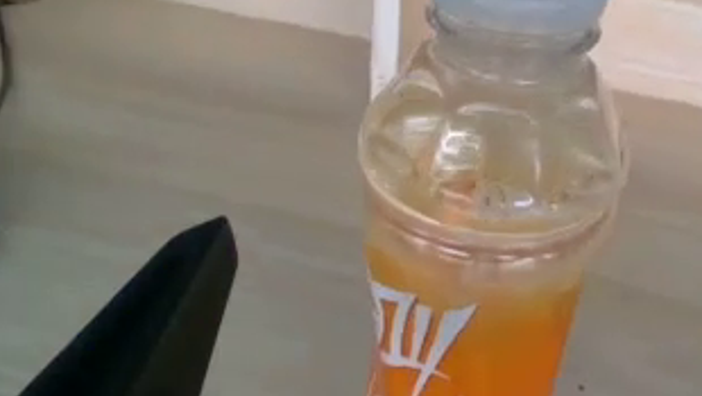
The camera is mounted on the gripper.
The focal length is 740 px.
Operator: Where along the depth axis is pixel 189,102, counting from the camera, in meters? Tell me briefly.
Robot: From the lens, pixel 189,102 is about 0.520 m away.
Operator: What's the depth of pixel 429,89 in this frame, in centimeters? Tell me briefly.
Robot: Pixel 429,89 sits 16.6 cm from the camera.
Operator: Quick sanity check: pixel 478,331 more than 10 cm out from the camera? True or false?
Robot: true
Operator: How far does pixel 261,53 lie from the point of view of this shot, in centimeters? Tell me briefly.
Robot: Pixel 261,53 appears at a camera distance of 57.7 cm.
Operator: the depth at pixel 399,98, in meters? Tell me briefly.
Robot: The camera is separated from pixel 399,98 by 0.172 m.
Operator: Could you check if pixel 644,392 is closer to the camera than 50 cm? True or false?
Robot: true
